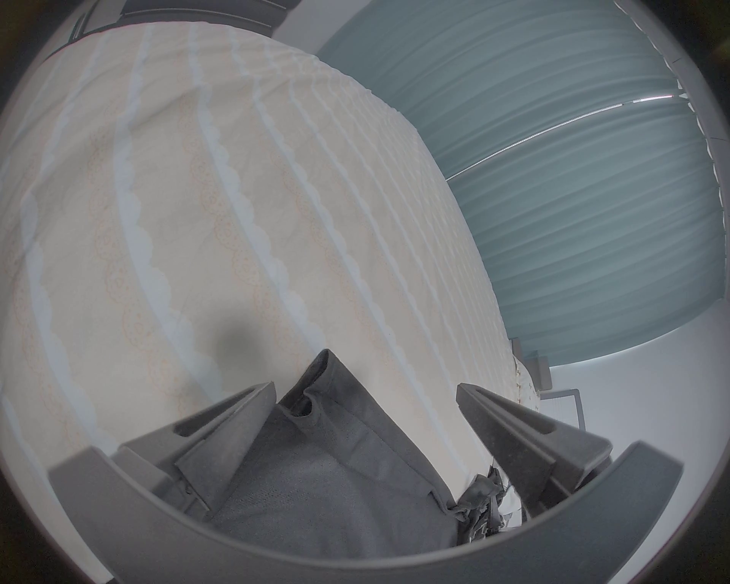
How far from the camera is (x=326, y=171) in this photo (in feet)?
0.704

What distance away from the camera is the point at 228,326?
0.351ft

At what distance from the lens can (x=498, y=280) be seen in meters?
1.246

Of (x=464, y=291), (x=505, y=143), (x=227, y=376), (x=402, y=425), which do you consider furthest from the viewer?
(x=505, y=143)

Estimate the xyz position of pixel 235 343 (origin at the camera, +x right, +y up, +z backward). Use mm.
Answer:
(-80, -32, -108)

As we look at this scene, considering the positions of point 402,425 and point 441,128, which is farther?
point 441,128

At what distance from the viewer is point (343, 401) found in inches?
5.70

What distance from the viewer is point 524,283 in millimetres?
1153

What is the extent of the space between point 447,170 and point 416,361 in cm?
132.8

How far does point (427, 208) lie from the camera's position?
464mm

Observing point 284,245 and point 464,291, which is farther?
point 464,291

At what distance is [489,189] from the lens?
1.034 metres

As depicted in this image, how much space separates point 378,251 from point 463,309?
0.319 meters

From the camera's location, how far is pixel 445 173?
1130 mm

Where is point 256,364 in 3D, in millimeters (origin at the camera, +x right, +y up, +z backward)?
(-69, -46, -113)

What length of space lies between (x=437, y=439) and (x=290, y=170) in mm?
387

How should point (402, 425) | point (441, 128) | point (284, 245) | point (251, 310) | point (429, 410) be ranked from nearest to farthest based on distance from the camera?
point (251, 310), point (284, 245), point (402, 425), point (429, 410), point (441, 128)

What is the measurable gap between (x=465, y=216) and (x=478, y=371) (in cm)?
110.8

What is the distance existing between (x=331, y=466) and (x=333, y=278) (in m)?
0.157

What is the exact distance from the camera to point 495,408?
0.066 metres

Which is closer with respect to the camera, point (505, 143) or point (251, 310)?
point (251, 310)

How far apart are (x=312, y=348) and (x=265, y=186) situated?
0.144 metres

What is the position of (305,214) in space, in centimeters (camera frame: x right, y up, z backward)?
(-5.5, 7.4, -17.5)
